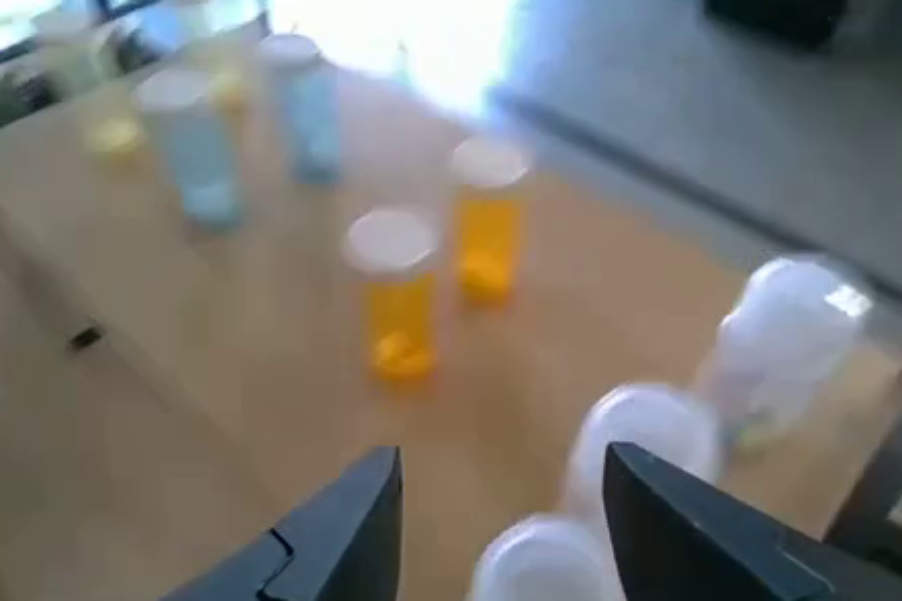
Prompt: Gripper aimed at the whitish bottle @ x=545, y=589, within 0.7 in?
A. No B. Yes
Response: A. No

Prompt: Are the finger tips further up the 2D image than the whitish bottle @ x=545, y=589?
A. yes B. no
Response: A. yes

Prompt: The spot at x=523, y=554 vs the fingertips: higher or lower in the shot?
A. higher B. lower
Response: B. lower

